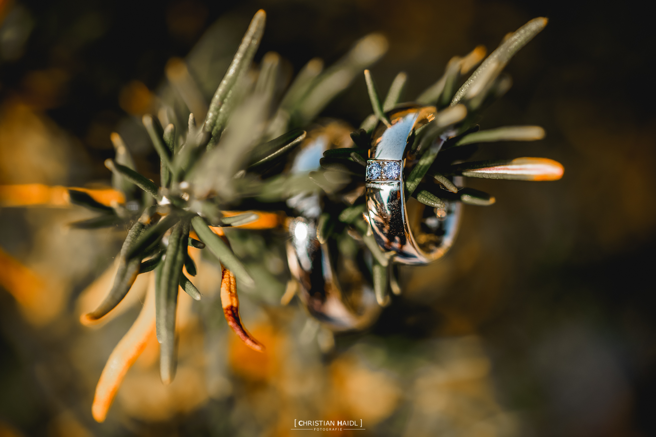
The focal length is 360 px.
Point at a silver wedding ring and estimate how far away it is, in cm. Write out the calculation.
Location: (391, 202)
Opposite edges: (389, 111), (417, 263)
Span in pixels = √((417 - 389)² + (263 - 111)²) = 155 px
Actual span ≈ 1.7 cm
Distance = focal length × actual span / span in pixels = 360 × 1.7 / 155 = 3.9 cm
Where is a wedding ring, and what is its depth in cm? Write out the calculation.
Location: (324, 261)
Opposite edges: (300, 147), (348, 330)
Span in pixels = √((348 - 300)² + (330 - 147)²) = 189 px
Actual span ≈ 2.7 cm
Distance = focal length × actual span / span in pixels = 360 × 2.7 / 189 = 5.1 cm
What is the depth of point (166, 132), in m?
0.046
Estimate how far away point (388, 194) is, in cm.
3.8
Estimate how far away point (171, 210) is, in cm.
4.3
